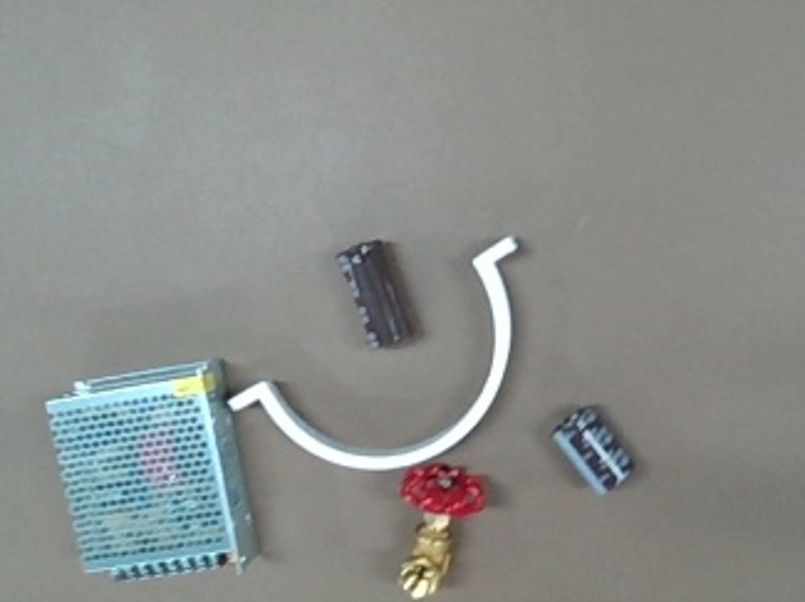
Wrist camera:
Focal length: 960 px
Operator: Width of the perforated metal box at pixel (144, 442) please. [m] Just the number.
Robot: 0.105
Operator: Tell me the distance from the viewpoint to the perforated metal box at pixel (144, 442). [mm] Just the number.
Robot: 574
